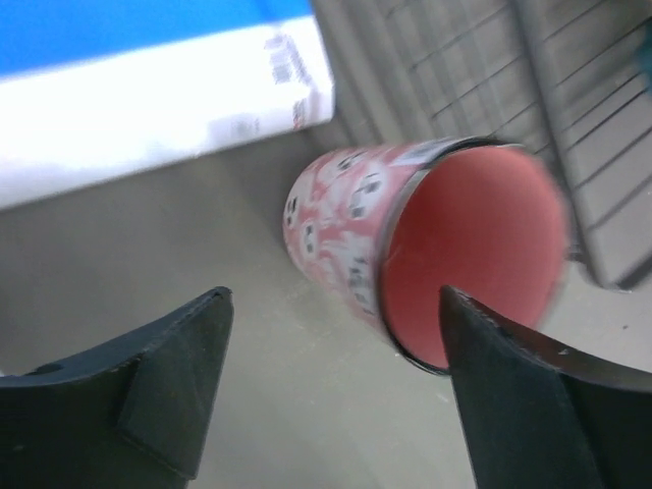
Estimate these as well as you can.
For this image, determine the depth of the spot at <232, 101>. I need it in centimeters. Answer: 20 cm.
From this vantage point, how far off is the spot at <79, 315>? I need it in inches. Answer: 8 in.
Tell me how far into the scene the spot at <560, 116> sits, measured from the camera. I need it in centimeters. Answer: 30 cm.
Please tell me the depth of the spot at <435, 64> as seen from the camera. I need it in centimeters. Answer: 25 cm.
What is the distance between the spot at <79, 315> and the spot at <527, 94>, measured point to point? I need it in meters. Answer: 0.31 m.
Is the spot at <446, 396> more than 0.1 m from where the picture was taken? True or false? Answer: True.
